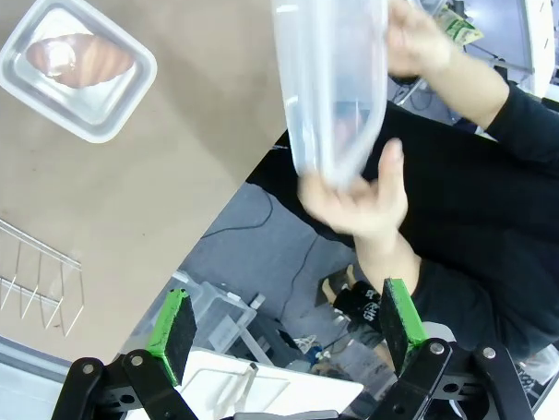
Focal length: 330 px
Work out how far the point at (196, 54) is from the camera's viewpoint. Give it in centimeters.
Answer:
44.7 cm
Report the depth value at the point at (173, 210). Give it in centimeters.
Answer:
53.2 cm
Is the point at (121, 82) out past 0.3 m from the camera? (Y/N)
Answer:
Y
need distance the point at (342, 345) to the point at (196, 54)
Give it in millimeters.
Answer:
3269 mm
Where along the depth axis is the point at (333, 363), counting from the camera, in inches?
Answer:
128.8 in
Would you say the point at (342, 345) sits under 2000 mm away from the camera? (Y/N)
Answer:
N
